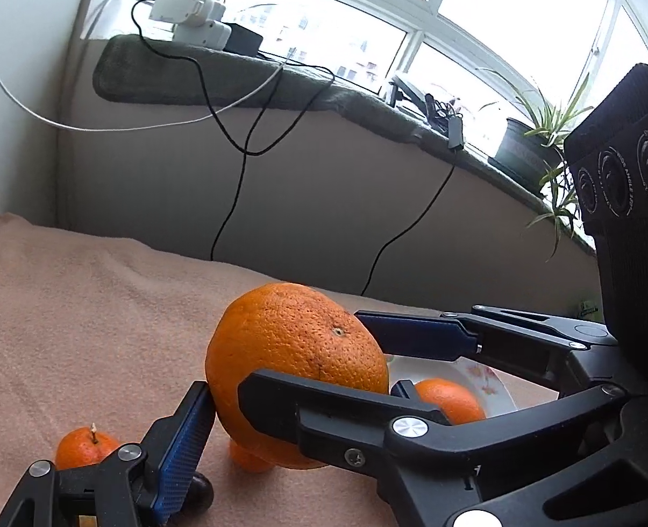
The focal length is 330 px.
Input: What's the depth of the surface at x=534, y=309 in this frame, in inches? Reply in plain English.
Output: 27.7 inches, roughly.
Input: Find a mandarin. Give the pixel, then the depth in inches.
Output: x=86, y=445, 4.4 inches
